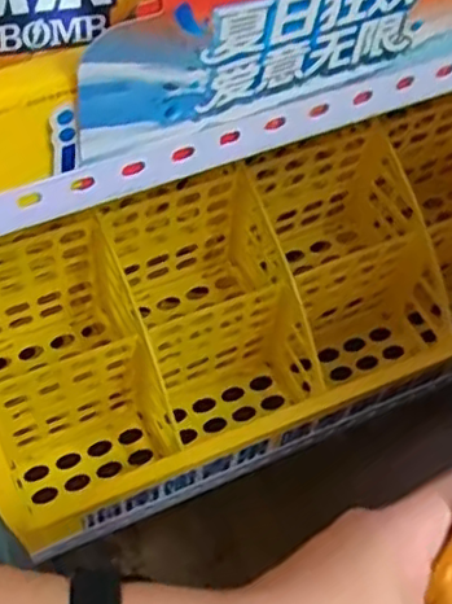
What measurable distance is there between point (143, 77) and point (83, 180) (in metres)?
0.056

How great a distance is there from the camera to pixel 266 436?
723mm

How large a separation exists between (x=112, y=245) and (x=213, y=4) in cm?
44.1

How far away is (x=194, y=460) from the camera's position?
69.4cm

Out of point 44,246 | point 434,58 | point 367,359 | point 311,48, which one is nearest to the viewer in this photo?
point 311,48

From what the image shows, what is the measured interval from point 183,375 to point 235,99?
463 mm

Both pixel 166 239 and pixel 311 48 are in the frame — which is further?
pixel 166 239

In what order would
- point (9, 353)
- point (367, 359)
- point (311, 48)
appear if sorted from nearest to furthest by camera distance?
point (311, 48)
point (9, 353)
point (367, 359)

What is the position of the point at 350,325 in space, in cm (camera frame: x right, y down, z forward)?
(13.5, 2.7, 86.0)

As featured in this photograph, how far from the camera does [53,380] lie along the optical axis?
0.684m

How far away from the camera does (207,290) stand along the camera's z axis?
2.724 ft

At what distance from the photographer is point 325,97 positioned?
1.235 ft

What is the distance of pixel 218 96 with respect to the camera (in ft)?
1.115

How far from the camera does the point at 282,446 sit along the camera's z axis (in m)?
0.754

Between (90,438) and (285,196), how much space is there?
0.317 metres

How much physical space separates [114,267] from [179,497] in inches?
9.01

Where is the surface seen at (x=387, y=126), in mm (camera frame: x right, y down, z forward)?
(161, -177, 799)

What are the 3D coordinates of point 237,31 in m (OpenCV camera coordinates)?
(0.004, -0.109, 0.314)

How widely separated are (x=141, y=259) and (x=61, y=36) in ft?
1.538

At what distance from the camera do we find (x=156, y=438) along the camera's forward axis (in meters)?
0.772

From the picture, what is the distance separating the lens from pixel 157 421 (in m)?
0.778

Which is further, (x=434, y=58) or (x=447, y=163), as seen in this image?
(x=447, y=163)
